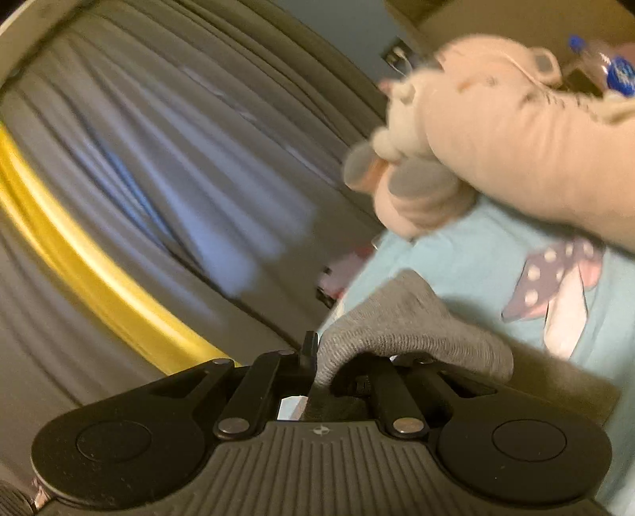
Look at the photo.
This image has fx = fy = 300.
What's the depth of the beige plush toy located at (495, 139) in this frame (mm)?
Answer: 225 millimeters
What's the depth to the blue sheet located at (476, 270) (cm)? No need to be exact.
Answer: 34 centimeters
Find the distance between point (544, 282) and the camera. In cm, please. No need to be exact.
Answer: 24 centimeters
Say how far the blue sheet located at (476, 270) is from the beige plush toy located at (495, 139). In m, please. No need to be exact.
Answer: 0.17 meters
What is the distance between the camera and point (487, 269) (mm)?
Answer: 325 millimeters
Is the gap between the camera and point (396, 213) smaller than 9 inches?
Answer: no
